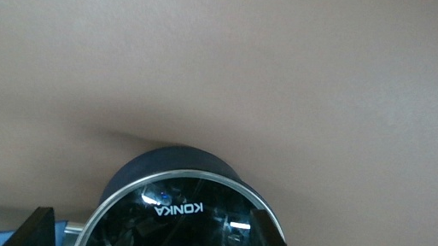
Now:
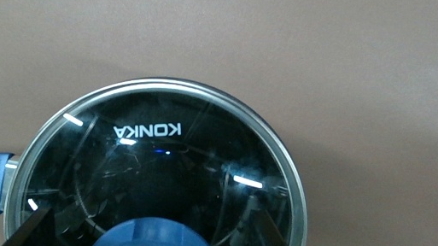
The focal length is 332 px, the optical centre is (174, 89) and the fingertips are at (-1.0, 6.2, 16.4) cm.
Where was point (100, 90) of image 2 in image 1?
[142, 179]
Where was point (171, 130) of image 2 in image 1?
[195, 208]
